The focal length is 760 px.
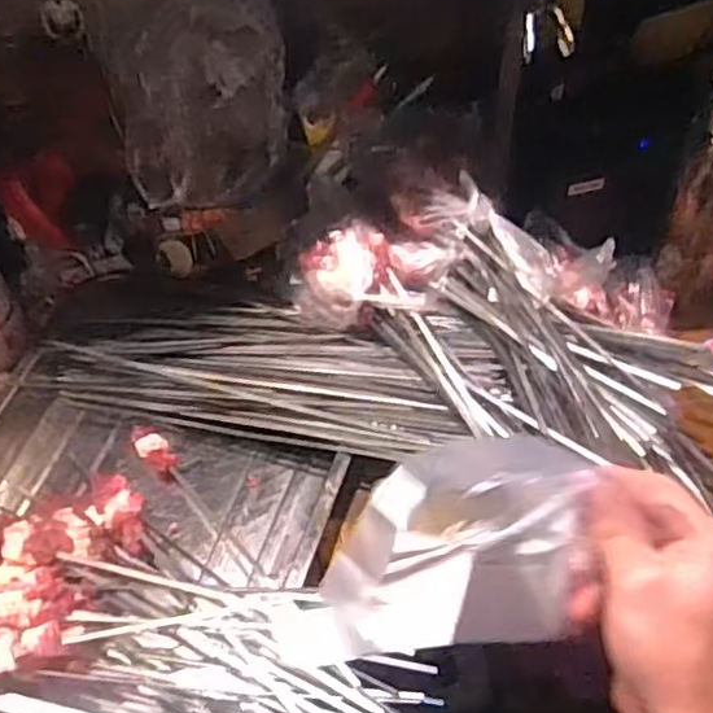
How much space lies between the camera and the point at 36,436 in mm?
635

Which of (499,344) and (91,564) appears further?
(499,344)

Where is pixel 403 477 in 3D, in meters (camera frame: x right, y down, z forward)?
(0.022, 0.060, 0.353)

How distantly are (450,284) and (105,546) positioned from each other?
0.329 meters

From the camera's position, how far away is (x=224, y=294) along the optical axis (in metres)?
0.729

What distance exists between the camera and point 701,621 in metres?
0.318

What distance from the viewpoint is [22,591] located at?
0.479m

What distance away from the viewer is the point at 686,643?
1.032 ft

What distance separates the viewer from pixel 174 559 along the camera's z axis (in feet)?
1.739

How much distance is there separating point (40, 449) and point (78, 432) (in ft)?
0.109

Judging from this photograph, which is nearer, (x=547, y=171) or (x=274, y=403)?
(x=274, y=403)

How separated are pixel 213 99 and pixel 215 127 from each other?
2.9 centimetres

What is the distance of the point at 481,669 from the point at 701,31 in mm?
796

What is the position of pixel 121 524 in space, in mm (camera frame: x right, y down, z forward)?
(-167, 124, 535)

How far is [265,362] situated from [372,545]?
302mm

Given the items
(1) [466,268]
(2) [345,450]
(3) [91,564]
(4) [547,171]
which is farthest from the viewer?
(4) [547,171]

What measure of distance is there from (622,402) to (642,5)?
41.5 cm

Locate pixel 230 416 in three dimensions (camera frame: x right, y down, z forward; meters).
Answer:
(-0.099, 0.055, 0.609)

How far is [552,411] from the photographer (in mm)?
529

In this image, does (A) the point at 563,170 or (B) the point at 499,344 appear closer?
(B) the point at 499,344

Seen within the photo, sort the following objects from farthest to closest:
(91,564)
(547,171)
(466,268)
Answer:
(547,171), (466,268), (91,564)

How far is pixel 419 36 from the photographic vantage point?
0.740 m

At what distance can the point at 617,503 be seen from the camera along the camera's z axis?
36.7cm
